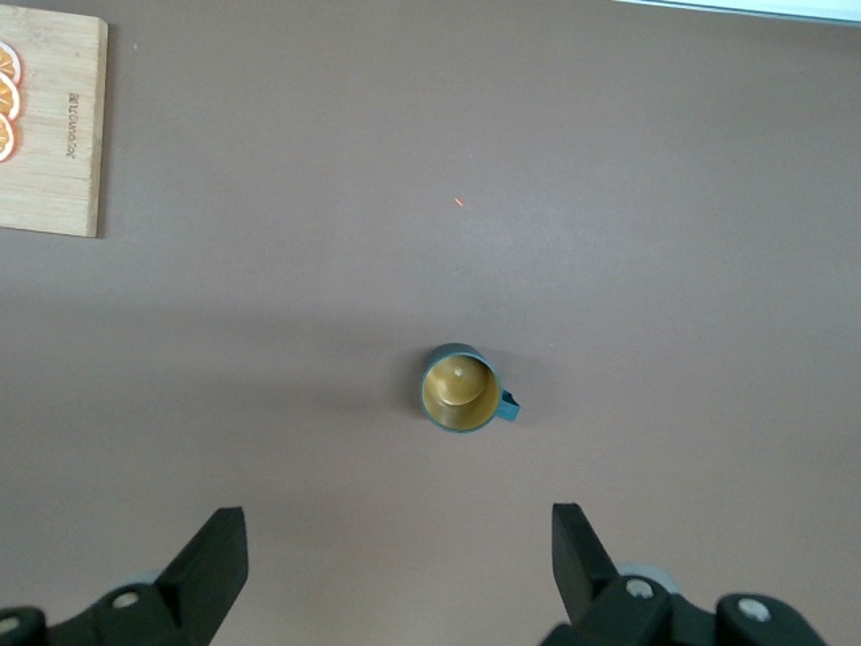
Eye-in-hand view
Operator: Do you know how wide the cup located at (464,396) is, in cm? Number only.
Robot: 9.2
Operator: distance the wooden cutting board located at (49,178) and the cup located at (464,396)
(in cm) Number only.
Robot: 52.7
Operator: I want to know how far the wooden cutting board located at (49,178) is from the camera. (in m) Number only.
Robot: 0.576
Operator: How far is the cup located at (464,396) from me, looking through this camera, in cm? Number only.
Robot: 60.0
